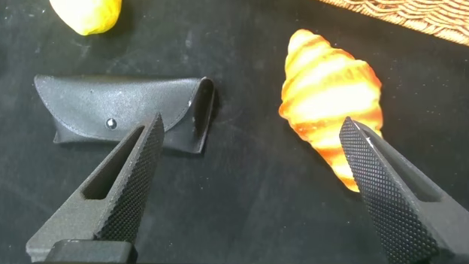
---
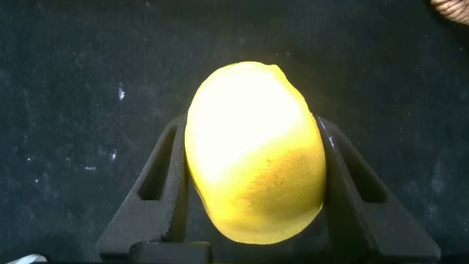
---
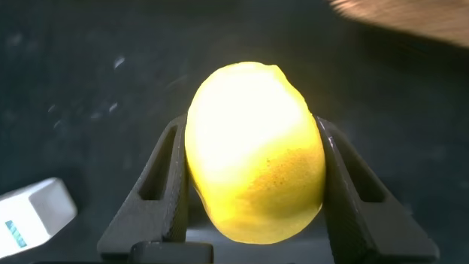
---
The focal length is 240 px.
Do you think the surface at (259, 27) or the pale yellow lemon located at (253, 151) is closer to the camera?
the pale yellow lemon located at (253, 151)

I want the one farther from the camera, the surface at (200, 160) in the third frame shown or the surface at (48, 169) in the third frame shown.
The surface at (48, 169) in the third frame shown, it's more distant.

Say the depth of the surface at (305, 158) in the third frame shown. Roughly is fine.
I'd estimate 0.10 m.

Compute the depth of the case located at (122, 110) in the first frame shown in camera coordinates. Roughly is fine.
It's about 0.23 m away.

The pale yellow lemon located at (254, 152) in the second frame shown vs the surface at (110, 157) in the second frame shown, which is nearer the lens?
The pale yellow lemon located at (254, 152) in the second frame shown, it seems.

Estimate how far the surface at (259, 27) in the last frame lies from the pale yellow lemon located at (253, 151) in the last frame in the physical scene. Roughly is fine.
Just about 0.13 m.

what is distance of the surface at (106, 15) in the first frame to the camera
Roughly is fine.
Its depth is about 0.25 m.

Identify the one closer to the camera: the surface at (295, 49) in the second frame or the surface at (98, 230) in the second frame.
Should be the surface at (295, 49) in the second frame.

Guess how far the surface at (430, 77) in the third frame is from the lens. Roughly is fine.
I'd estimate 0.19 m.

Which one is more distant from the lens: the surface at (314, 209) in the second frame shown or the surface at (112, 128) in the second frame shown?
The surface at (112, 128) in the second frame shown.

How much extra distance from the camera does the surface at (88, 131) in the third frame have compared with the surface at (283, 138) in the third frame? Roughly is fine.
That's about 0.11 m.

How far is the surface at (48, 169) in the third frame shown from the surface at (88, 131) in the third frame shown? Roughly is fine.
It's about 0.05 m.

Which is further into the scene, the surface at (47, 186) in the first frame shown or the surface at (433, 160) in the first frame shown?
The surface at (47, 186) in the first frame shown, by depth.

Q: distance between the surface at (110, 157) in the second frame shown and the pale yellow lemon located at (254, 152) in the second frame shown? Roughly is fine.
Approximately 0.09 m.

